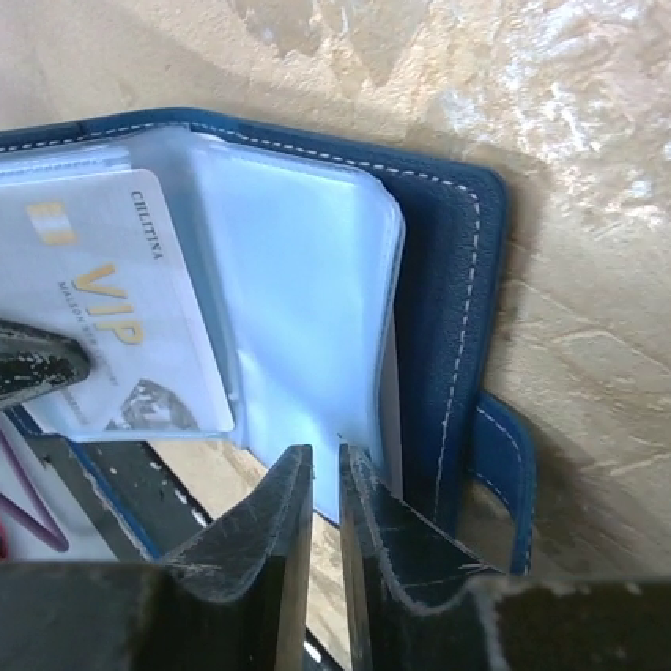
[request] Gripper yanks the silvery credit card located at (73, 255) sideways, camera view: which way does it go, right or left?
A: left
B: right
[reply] B
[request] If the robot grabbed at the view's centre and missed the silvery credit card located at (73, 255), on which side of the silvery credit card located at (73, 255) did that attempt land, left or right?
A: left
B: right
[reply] B
